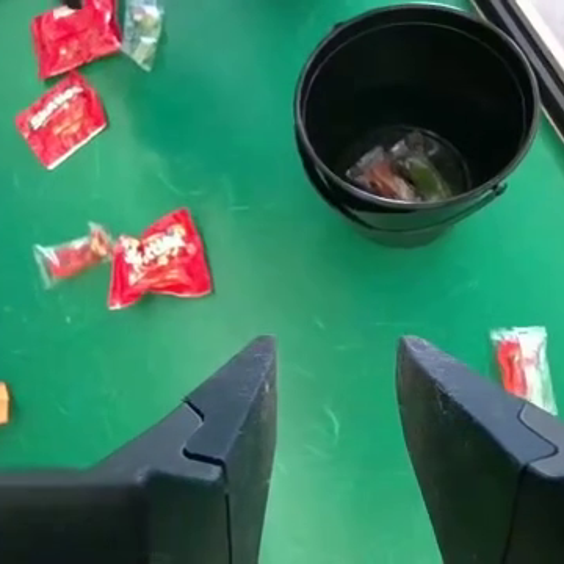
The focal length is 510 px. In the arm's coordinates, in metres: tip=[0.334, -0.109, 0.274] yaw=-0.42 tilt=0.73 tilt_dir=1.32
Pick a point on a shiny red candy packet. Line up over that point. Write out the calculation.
Shiny red candy packet: at (159, 260)
Spot straight below the gripper: (374, 438)
Error right in the image ≈ -0.163 m
Error up in the image ≈ 0.135 m
Image right, in the arm's axes = (cos(yaw), sin(yaw)) = (cos(-0.42), sin(-0.42)) = (0.913, -0.408)
Image up, in the arm's axes = (-sin(yaw), cos(yaw)) = (0.408, 0.913)
Move = error right * image right + error up * image up = -0.163 * (0.913, -0.408) + 0.135 * (0.408, 0.913) = (-0.094, 0.190) m
Goal = tip + move = (0.334, -0.109) + (-0.094, 0.190) = (0.240, 0.081) m
Distance to move = sqrt((-0.094)^2 + 0.190^2) = 0.212 m
Lined up before moving (within 0.02 m)? 0.212 >= 0.02, so no
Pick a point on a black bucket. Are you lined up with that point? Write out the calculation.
Black bucket: at (414, 69)
Spot straight below the gripper: (374, 438)
Error right in the image ≈ 0.043 m
Error up in the image ≈ 0.252 m
Image right, in the arm's axes = (cos(yaw), sin(yaw)) = (cos(-0.42), sin(-0.42)) = (0.913, -0.408)
Image up, in the arm's axes = (-sin(yaw), cos(yaw)) = (0.408, 0.913)
Move = error right * image right + error up * image up = 0.043 * (0.913, -0.408) + 0.252 * (0.408, 0.913) = (0.142, 0.213) m
Goal = tip + move = (0.334, -0.109) + (0.142, 0.213) = (0.476, 0.104) m
Distance to move = sqrt(0.142^2 + 0.213^2) = 0.256 m
Lined up (within 0.02 m)? 0.256 >= 0.02, so no
